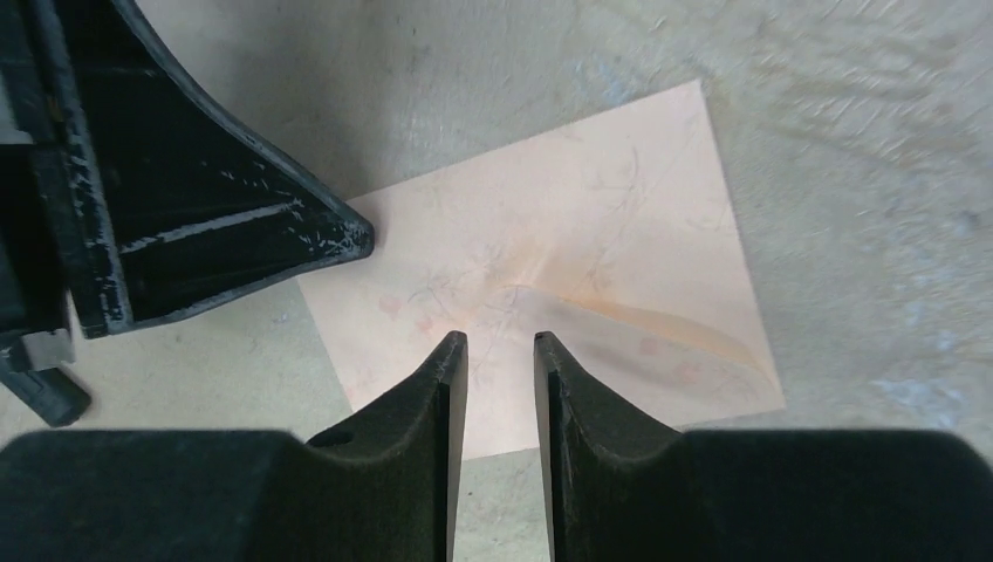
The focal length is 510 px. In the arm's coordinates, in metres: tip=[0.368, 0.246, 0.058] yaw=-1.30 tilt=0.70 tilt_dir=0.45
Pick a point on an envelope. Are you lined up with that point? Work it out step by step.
Envelope: pixel (567, 237)
Spot straight below the gripper: (517, 342)
Gap right in the picture ≈ 0.018 m
Gap up in the picture ≈ 0.040 m
Picture right, in the arm's axes = (cos(yaw), sin(yaw)) = (cos(-1.30), sin(-1.30)) = (0.267, -0.964)
Picture up, in the arm's axes = (-sin(yaw), cos(yaw)) = (0.964, 0.267)
Move = gap right × picture right + gap up × picture up = 0.018 × (0.267, -0.964) + 0.040 × (0.964, 0.267) = (0.043, -0.007) m
New position = tip + move = (0.368, 0.246) + (0.043, -0.007) = (0.411, 0.239) m
Distance to move = √(0.043² + (-0.007)²) = 0.044 m
Lined up (within 0.02 m)? 0.044 ≥ 0.02, so no
